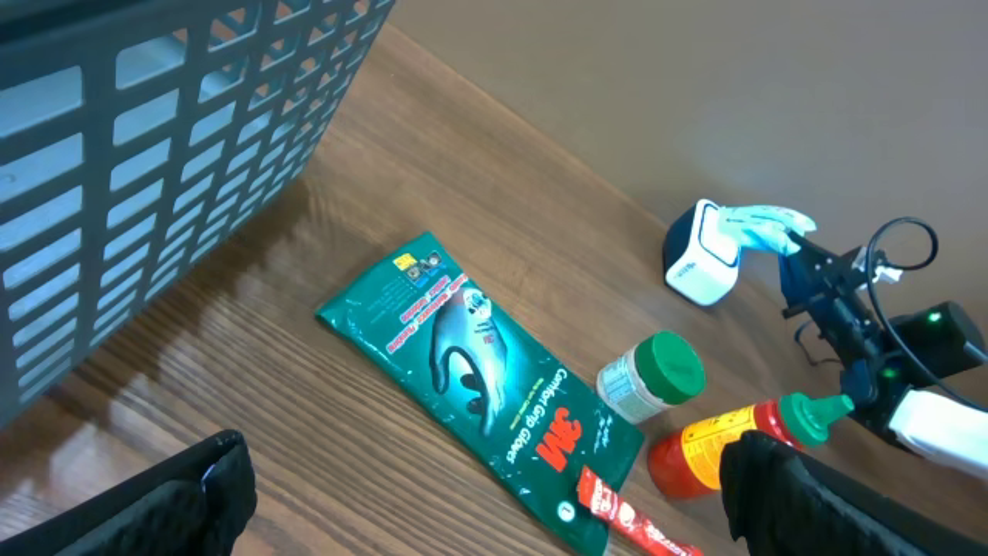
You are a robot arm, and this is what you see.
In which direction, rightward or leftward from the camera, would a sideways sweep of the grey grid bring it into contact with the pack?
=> rightward
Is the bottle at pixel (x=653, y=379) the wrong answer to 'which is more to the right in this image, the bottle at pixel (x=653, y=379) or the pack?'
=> no
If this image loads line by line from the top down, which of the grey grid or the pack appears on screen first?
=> the grey grid
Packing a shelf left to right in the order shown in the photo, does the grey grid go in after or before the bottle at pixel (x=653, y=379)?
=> before
